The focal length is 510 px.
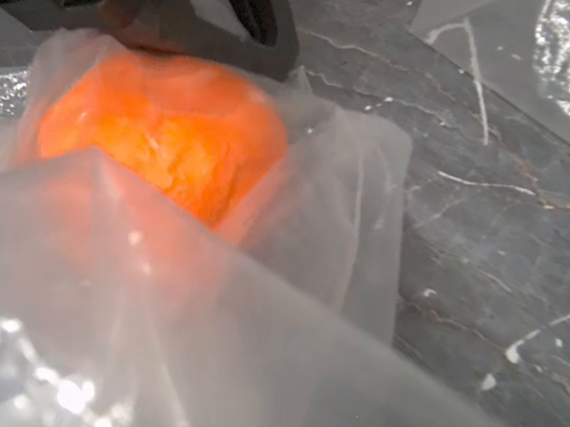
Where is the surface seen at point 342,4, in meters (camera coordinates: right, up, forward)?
(0.022, 0.086, 0.249)

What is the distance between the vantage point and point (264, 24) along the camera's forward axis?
7.08 inches

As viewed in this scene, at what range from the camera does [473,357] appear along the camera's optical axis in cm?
16.2

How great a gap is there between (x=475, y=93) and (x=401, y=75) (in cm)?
2.9

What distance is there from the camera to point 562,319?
0.565 feet

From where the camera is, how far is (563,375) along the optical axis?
6.39 inches

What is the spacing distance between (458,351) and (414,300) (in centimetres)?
1.9

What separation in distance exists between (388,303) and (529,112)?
99mm

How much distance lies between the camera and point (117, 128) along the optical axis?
0.138m

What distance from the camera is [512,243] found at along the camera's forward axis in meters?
0.186

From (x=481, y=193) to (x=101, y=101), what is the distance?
0.132m

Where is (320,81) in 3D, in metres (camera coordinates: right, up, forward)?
(0.012, 0.049, 0.221)

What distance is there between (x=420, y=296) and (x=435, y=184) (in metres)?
0.043

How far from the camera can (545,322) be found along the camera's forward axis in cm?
17.1

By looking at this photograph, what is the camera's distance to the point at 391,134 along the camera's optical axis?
207mm

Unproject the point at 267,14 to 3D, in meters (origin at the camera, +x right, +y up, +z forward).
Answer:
(-0.008, 0.060, 0.176)

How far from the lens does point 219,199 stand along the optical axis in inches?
5.73

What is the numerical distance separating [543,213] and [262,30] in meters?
0.112
